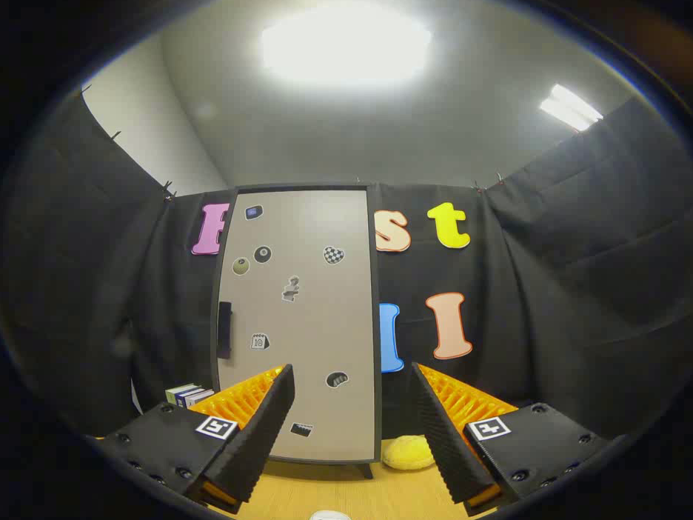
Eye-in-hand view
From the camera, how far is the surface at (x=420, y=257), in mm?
That's 896 mm.
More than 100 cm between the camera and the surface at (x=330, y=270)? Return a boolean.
false
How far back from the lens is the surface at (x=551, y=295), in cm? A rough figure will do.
Maybe 66 cm.
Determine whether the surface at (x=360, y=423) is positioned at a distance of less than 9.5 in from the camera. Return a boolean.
false
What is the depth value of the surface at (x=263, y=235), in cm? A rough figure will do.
Roughly 56 cm from the viewpoint.
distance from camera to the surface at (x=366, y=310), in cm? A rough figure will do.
About 50 cm from the camera.
